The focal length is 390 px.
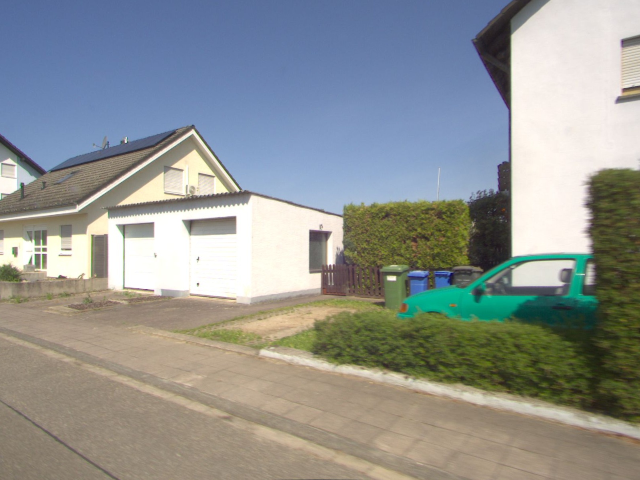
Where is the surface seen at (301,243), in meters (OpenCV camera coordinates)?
(-0.57, 0.10, 12.16)

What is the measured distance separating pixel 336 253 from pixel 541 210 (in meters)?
6.70

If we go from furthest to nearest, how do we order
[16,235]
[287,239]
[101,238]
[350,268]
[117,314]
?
[16,235], [101,238], [350,268], [287,239], [117,314]

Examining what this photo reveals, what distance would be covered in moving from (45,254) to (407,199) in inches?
684

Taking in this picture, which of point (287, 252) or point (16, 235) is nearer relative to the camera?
point (287, 252)

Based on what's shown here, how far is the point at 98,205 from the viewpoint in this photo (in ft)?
54.3

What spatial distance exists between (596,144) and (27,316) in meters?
13.3

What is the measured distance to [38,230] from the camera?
19.3 metres

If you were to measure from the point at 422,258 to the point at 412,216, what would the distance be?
3.83 ft

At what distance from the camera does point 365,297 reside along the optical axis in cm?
1218

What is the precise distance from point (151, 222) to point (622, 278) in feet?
41.6

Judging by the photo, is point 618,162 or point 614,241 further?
point 618,162

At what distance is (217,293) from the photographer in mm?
11452

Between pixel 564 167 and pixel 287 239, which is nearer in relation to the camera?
pixel 564 167

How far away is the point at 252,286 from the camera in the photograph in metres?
10.3

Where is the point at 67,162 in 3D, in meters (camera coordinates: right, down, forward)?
(-16.58, -4.89, 25.82)

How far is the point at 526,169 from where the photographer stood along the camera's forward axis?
9180 millimetres

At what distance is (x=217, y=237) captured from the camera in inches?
454

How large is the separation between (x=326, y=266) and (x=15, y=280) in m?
11.6

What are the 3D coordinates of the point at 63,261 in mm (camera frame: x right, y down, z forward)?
(-11497, 923, 17490)

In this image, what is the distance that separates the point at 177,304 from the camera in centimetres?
1044

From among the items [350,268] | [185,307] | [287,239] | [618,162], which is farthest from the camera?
[350,268]

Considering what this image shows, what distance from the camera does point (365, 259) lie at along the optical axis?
12079 millimetres
